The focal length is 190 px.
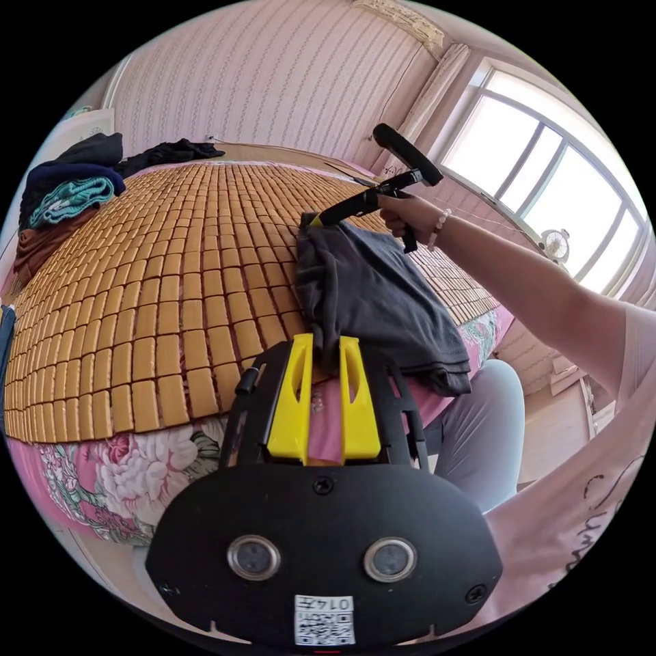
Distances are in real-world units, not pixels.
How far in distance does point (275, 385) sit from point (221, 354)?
0.271ft

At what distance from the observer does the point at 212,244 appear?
20.2 centimetres

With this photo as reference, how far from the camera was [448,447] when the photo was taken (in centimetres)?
29.8

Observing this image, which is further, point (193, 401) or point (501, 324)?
point (501, 324)

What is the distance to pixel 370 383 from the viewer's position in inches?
3.38

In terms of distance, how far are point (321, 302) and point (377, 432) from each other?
0.15m

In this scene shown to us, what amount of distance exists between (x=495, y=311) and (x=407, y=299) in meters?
0.46

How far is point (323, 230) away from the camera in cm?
26.3

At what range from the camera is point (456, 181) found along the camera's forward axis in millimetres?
1165

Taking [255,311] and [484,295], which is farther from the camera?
[484,295]

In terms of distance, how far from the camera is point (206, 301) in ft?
0.52

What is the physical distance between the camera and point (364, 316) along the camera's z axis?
20.1 centimetres

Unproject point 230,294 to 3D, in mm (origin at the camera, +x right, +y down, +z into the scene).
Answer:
(-99, -39, 172)

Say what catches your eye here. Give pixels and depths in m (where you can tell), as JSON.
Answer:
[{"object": "gray short sleeve", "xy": [372, 301]}, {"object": "bamboo mat", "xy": [170, 272], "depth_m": 0.159}, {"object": "window", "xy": [561, 177]}]

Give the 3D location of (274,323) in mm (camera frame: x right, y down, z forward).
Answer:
(-52, -9, 171)

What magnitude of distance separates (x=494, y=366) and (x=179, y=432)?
19.18 inches

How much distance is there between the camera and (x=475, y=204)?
1.12 m
